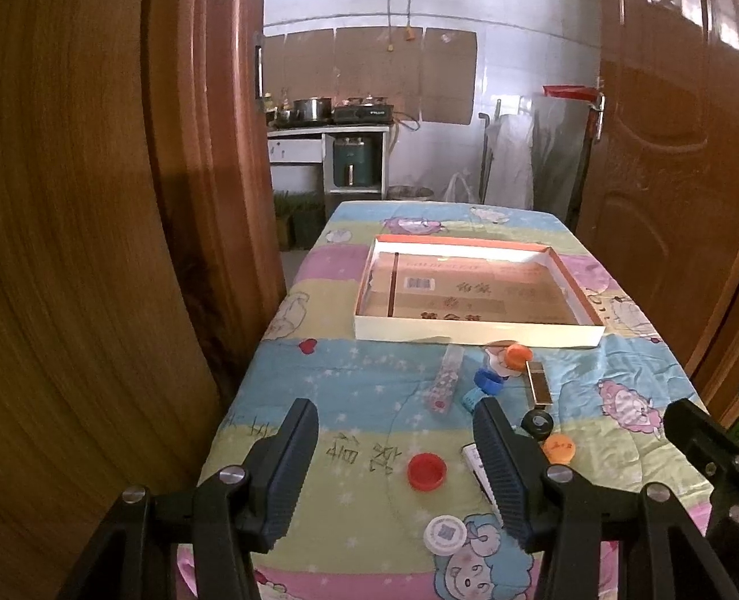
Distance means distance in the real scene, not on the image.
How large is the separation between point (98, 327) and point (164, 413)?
0.10 m

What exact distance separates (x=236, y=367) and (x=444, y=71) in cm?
222.5

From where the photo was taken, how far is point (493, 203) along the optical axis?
5.356 feet

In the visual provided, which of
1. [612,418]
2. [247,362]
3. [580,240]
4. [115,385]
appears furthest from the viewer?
[580,240]

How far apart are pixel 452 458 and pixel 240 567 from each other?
0.25 metres

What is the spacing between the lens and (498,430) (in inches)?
3.65

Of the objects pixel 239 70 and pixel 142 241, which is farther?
pixel 239 70

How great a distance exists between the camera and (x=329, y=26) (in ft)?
5.76

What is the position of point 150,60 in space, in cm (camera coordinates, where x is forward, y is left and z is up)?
(21.5, 20.2, 21.7)

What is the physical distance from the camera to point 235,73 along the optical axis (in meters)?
0.28

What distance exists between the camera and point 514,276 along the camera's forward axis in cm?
50.0

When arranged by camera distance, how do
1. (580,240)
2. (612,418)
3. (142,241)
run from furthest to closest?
1. (580,240)
2. (612,418)
3. (142,241)

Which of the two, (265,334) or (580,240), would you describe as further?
(580,240)

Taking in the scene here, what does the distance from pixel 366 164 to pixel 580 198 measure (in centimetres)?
114.8

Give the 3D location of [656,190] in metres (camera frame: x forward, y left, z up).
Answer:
(0.656, -0.740, 0.300)

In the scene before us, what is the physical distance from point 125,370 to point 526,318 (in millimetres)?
430

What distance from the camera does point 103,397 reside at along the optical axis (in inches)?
6.86

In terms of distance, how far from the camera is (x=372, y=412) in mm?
308

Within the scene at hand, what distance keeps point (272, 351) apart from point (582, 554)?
364 mm

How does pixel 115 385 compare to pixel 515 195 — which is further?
pixel 515 195

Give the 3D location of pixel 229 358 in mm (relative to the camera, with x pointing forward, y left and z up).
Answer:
(346, 148, -60)

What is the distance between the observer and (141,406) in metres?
0.21

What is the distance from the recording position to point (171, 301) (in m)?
0.25
